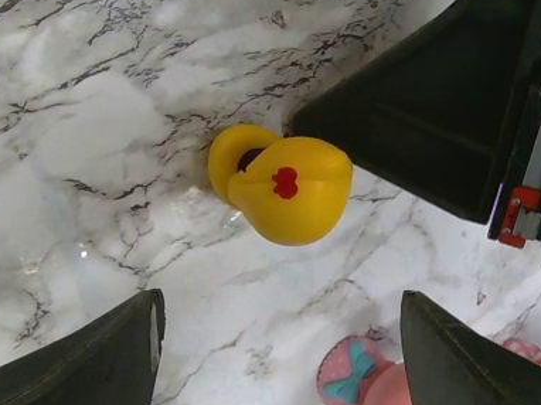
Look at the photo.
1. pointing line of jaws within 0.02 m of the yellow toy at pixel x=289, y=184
yes
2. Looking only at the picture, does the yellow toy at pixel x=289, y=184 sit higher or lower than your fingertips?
higher
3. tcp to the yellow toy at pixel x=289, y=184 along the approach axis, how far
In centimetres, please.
3.8 cm
